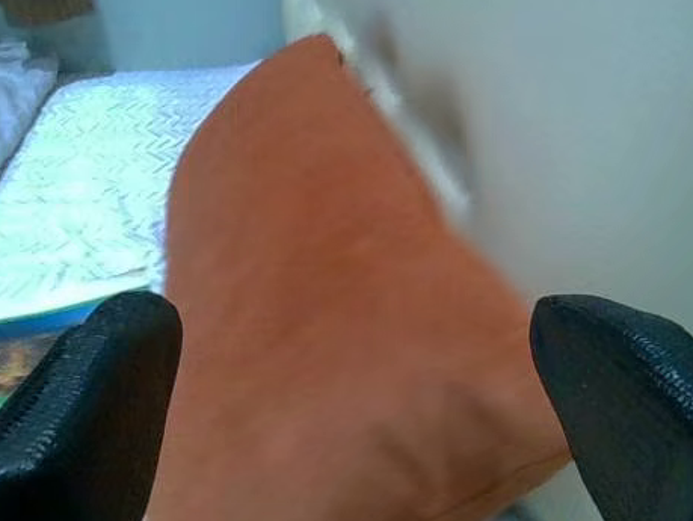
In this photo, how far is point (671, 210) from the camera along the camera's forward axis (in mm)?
222

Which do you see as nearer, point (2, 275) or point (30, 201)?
point (2, 275)

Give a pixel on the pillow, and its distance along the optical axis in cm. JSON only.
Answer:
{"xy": [322, 322], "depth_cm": 27.9}

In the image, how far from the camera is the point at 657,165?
221 millimetres

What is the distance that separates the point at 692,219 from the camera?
218mm

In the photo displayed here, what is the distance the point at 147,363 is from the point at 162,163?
0.725 metres

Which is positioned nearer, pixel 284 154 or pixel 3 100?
pixel 284 154

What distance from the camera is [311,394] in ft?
0.846

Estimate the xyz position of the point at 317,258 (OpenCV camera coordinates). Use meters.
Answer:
(-0.015, 0.000, 0.308)

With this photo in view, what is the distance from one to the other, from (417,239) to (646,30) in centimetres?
12.6

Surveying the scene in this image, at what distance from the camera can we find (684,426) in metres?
0.065

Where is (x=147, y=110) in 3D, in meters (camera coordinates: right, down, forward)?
(-0.298, -0.223, 0.901)

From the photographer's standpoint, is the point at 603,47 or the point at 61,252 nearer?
the point at 603,47

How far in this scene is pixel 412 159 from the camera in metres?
0.404

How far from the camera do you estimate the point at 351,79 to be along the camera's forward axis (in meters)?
0.486

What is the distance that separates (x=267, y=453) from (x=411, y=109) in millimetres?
277

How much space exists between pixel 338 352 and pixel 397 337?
2.8cm

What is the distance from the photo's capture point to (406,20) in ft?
1.448
